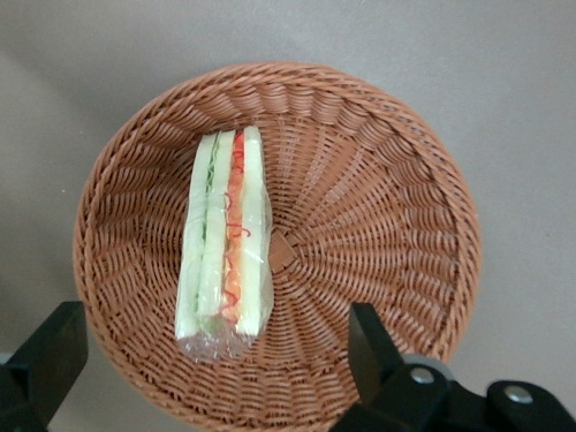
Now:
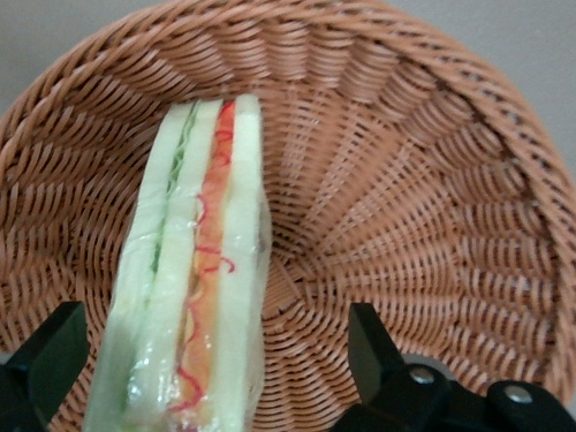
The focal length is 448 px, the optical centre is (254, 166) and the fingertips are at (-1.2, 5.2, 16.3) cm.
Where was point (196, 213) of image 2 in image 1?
[225, 204]
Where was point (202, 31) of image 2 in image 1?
[220, 92]
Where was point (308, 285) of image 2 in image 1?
[301, 248]
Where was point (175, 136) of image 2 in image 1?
[207, 157]
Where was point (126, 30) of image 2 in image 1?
[174, 95]
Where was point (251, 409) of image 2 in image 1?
[266, 314]
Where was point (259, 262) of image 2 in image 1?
[265, 230]
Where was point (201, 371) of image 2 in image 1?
[235, 290]
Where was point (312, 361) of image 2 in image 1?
[309, 300]
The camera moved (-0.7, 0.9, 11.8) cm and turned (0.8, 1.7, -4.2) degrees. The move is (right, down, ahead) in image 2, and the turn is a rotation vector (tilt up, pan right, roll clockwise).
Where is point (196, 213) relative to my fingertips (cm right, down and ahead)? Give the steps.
Same point in image 1: (225, 204)
Lens distortion: small
With the camera's turn undone = (225, 204) rotated by (-0.8, -1.7, 4.2) degrees = (209, 208)
Parallax in x = 209 - 196 = 13 px
Pixels from centre = 209 - 254 = -45 px
Depth = (focal length × move right - pixels from centre × move ahead) / parallax = (448 × (-0.7) - (-45) × 11.8) / 13 = (-313.6 - (-531)) / 13 = 217.4 / 13 = 16.7 cm
Right of the camera = (x - centre x) × depth / focal length = (196 - 254) × 16.7 / 448 = -2.2 cm
Down from the camera = (y - centre y) × depth / focal length = (213 - 166) × 16.7 / 448 = 1.8 cm
Offset = (right, down, depth) - fingertips = (-2.2, 1.8, 16.7) - (-1.2, 5.2, 16.3) = (-1.0, -3.4, 0.4) cm
Would closing now pinch that exact spot? no
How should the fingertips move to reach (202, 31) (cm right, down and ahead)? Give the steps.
Same point in image 1: (220, 92)
Lens distortion: small
With the camera's turn undone = (220, 92) rotated by (-0.8, -1.7, 4.2) degrees = (212, 95)
Parallax in y = 95 - 31 = 64 px
Pixels from centre = 95 - 166 = -71 px
Depth = (focal length × move down - pixels from centre × move ahead) / parallax = (448 × 0.9 - (-71) × 11.8) / 64 = (403.2 - (-837.8)) / 64 = 1241 / 64 = 19.4 cm
Right of the camera = (x - centre x) × depth / focal length = (202 - 254) × 19.4 / 448 = -2.3 cm
Down from the camera = (y - centre y) × depth / focal length = (31 - 166) × 19.4 / 448 = -5.8 cm
Offset = (right, down, depth) - fingertips = (-2.3, -5.8, 19.4) - (-1.2, 5.2, 16.3) = (-1.1, -11.0, 3.1) cm
Would closing now pinch that exact spot? no
